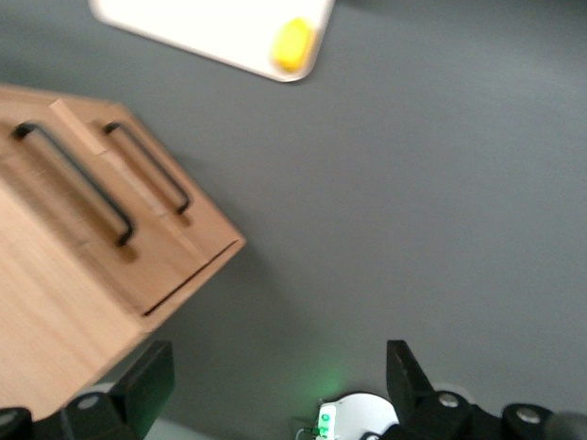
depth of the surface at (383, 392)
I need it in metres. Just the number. 0.719
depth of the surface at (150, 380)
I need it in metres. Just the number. 0.121
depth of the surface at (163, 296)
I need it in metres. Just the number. 0.415
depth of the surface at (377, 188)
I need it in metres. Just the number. 0.625
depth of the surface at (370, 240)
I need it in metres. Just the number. 0.650
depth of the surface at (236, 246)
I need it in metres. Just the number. 0.644
